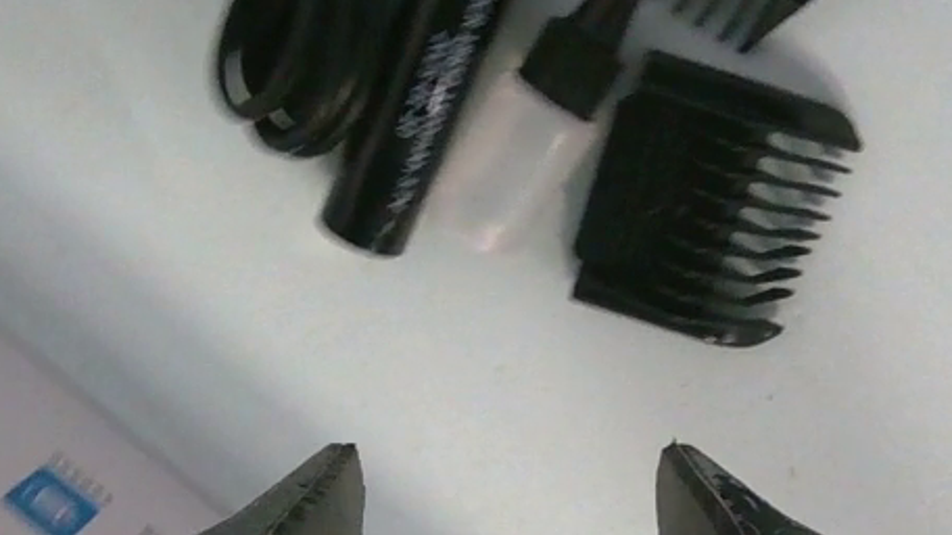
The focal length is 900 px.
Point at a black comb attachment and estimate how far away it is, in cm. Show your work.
Pixel: (723, 166)
Edge pixels: (674, 328), (753, 82)
Apparent span = √((753 - 674)² + (328 - 82)²) = 258 px
True span ≈ 4.8 cm
Distance from the camera = focal length × true span / apparent span = 900 × 4.8 / 258 = 16.7 cm
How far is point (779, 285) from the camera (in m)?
0.18
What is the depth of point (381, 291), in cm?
19.3
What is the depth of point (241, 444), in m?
0.21
